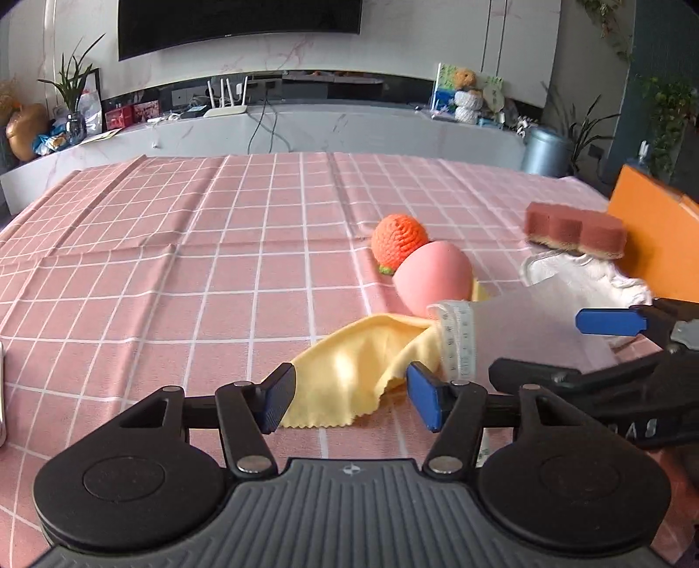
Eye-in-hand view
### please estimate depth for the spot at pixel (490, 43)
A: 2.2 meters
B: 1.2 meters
B

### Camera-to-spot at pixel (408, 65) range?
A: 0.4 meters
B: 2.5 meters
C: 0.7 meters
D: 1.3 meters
D

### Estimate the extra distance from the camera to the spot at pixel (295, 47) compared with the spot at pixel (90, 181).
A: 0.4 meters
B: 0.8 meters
B

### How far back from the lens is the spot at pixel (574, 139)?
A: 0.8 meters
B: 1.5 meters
B

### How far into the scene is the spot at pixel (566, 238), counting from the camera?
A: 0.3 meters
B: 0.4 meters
A

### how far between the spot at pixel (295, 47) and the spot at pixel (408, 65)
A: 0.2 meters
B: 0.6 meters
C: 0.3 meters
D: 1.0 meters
B

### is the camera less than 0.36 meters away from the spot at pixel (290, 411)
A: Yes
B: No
A

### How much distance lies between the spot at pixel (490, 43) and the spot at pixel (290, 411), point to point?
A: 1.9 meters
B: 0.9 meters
A

